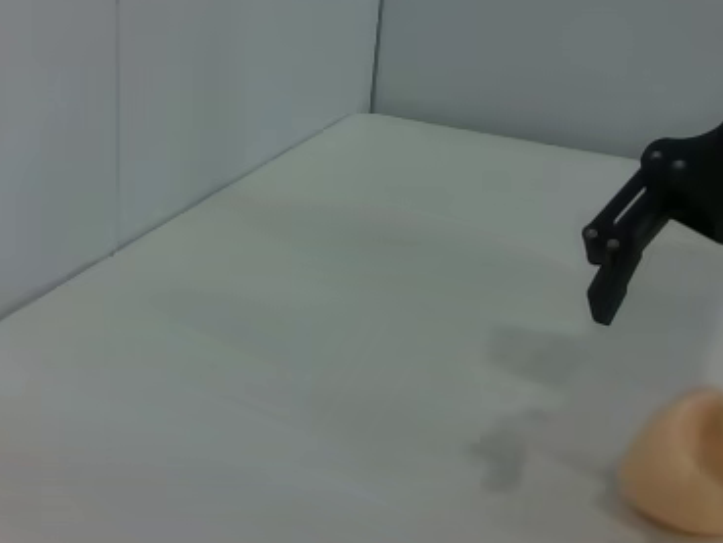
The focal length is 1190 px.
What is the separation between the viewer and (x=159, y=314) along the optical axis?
61.9 centimetres

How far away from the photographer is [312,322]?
24.79 inches

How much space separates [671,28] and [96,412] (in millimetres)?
552

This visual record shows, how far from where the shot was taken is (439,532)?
1.546 feet

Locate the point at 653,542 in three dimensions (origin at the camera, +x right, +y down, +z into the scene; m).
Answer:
(0.115, 0.107, 0.481)

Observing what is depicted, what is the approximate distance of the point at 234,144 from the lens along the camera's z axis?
2.582 ft

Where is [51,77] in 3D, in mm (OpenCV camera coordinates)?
(-153, -96, 585)

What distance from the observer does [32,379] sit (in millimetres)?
546

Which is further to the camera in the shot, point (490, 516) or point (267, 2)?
point (267, 2)

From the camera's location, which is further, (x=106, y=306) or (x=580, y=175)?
(x=580, y=175)

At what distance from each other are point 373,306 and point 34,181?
0.634 feet

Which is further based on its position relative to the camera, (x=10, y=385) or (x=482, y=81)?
(x=482, y=81)

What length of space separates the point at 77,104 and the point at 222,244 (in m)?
0.140

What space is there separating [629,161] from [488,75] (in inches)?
4.99

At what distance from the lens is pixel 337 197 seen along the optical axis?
805 millimetres

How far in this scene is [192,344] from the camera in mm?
593

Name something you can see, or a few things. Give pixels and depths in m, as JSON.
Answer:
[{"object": "pastry", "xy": [698, 465], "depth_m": 0.477}]

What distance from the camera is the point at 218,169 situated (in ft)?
2.548
